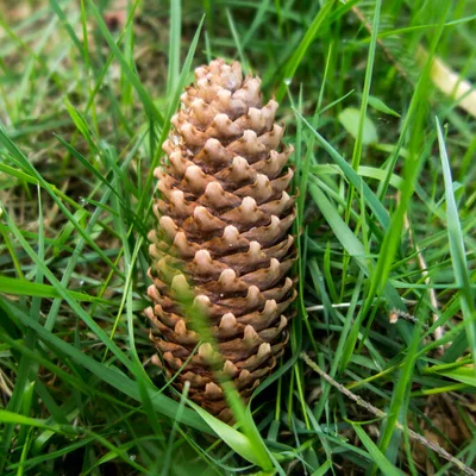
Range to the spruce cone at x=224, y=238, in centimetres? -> Close to 24 centimetres.
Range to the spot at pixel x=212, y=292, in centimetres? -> Close to 24 centimetres.
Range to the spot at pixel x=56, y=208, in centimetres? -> Close to 32 centimetres.
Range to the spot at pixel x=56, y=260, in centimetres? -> Close to 29 centimetres.
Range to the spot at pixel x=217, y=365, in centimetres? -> Close to 24 centimetres.
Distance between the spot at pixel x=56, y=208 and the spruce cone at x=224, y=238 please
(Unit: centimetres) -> roughly 10 centimetres
